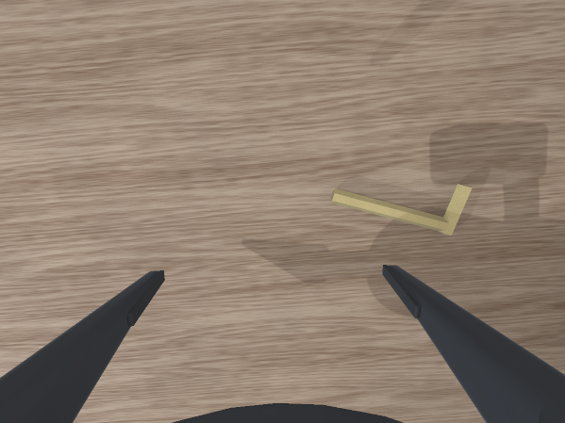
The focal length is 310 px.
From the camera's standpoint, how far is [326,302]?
0.198m

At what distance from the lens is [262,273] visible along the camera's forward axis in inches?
7.56

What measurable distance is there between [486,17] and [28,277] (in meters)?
0.295

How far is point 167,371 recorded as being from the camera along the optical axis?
8.29 inches

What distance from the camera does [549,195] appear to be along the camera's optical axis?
18.1cm

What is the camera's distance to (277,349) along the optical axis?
20.7 cm

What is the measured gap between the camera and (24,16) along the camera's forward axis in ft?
0.502

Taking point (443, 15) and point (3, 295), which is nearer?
point (443, 15)

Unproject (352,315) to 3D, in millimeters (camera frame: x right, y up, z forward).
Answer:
(45, -66, 201)

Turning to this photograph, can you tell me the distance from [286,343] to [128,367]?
10.8 cm

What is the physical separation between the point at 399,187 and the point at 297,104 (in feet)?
0.243

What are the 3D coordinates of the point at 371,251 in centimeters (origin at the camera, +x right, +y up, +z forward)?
(5.3, -2.4, 18.9)

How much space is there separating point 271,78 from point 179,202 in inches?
3.35

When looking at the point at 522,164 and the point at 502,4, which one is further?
the point at 522,164

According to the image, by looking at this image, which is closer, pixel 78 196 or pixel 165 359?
pixel 78 196

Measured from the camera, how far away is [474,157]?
175 mm

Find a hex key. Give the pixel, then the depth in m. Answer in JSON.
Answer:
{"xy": [407, 213], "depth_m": 0.175}

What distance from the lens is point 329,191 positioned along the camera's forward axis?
0.587 ft
